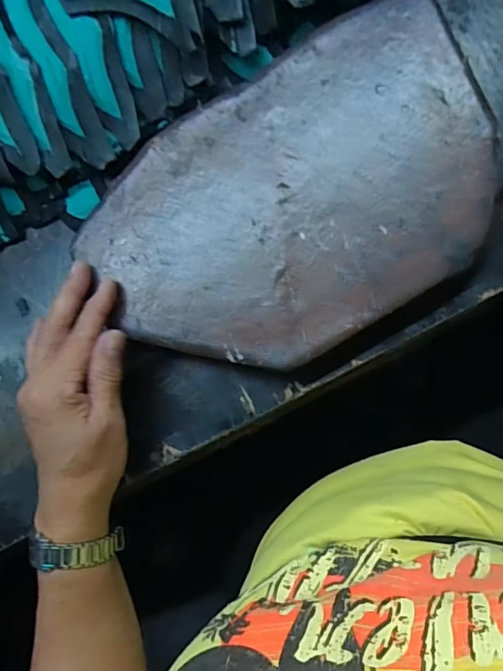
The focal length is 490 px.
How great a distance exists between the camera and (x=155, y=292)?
0.34 m

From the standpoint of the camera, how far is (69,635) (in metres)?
0.30

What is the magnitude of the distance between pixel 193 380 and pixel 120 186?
0.444 ft

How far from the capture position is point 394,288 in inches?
12.33

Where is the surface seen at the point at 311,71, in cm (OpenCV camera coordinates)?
(3.9, -15.4, 34.4)

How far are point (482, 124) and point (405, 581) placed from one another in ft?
0.89

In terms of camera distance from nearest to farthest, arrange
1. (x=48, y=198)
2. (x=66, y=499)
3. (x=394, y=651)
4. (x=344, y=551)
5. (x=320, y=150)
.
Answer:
(x=394, y=651) < (x=344, y=551) < (x=66, y=499) < (x=320, y=150) < (x=48, y=198)

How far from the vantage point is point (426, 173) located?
0.32 m

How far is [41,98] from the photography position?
0.36 metres

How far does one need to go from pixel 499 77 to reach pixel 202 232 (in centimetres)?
20.8

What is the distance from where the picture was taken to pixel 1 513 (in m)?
0.37

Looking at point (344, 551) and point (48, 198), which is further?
point (48, 198)

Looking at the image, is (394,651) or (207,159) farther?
(207,159)

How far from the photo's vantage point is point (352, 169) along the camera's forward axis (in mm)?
331

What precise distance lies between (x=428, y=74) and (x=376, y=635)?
1.048ft

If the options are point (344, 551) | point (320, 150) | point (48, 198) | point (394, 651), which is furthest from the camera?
point (48, 198)

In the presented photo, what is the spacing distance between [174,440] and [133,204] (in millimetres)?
160

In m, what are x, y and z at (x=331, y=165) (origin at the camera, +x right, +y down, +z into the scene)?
(0.052, -0.098, 0.334)

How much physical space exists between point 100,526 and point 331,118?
30.2 cm

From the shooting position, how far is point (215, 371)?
34.8 centimetres

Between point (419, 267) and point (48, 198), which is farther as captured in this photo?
point (48, 198)

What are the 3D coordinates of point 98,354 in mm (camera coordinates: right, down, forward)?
(-96, 18, 323)

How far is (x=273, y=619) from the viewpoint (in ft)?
0.71
